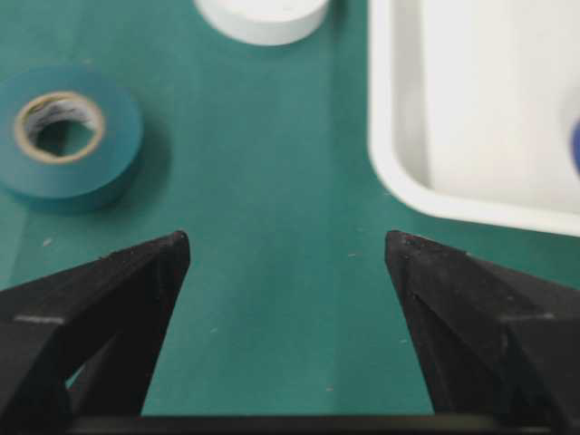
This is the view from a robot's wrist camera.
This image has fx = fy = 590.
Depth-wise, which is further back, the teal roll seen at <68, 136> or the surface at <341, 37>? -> The surface at <341, 37>.
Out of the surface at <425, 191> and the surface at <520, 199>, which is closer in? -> The surface at <425, 191>.
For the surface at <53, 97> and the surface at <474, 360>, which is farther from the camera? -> The surface at <53, 97>.
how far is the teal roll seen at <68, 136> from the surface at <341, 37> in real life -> About 6.2 inches.
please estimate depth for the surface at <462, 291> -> About 4.1 inches.
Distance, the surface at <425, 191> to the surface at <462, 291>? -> About 6.1 inches.
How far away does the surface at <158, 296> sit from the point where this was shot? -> About 5.2 inches.
